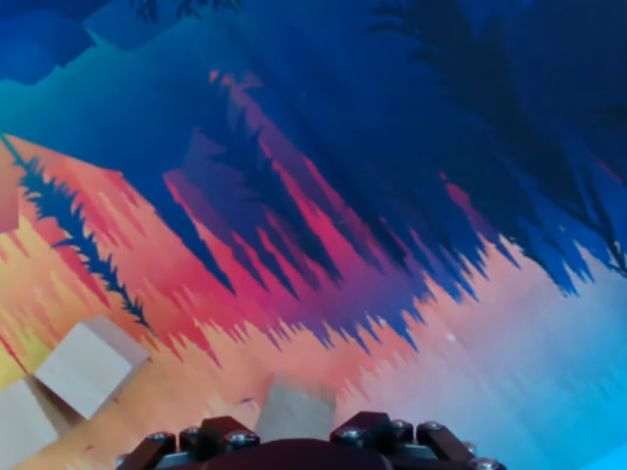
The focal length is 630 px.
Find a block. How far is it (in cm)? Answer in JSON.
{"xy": [94, 360], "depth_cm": 26.9}
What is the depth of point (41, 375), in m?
0.270
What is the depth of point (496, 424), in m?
0.293
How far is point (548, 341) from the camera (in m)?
0.291
